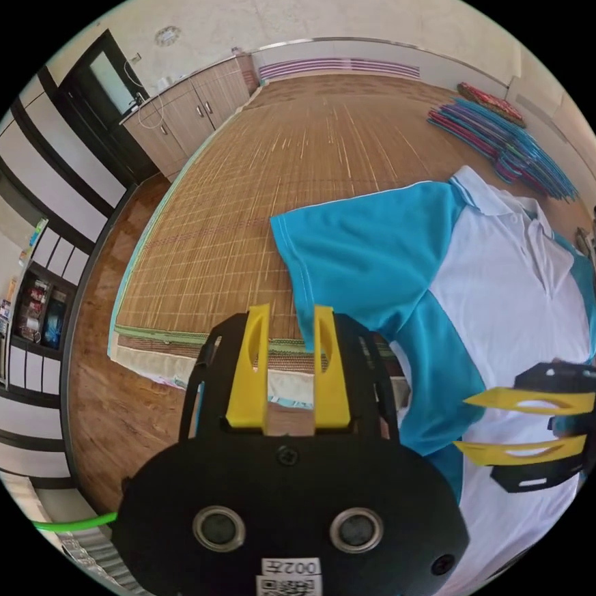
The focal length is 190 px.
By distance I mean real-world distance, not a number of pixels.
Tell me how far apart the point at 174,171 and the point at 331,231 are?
2178 mm

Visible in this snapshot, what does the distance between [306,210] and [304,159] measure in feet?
0.58

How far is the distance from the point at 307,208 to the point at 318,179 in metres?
0.09

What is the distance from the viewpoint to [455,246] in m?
0.21

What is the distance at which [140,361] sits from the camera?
240mm

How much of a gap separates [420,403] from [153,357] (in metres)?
0.35

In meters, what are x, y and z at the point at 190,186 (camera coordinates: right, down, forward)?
(-0.272, -0.288, 0.400)

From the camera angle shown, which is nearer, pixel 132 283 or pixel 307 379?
pixel 307 379

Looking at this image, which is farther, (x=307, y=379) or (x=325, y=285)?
(x=325, y=285)

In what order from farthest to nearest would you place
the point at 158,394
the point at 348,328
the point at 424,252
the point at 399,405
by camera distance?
1. the point at 158,394
2. the point at 424,252
3. the point at 399,405
4. the point at 348,328

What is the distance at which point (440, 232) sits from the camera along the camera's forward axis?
8.69 inches

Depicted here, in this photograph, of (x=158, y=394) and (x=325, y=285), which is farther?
(x=158, y=394)

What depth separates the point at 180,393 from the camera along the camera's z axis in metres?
0.78

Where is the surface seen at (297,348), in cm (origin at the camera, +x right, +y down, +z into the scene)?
(-0.1, 5.4, 20.2)

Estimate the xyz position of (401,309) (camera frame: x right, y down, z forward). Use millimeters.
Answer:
(111, 12, 188)

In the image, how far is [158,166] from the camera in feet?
4.54

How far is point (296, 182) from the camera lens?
12.41 inches

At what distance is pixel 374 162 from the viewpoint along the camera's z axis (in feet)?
1.03

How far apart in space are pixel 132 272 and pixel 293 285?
14.33 inches

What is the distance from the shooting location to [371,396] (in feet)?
0.22

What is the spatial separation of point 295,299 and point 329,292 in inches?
1.57

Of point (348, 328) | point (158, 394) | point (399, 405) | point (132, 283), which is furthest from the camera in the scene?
point (158, 394)

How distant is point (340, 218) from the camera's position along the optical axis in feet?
0.84
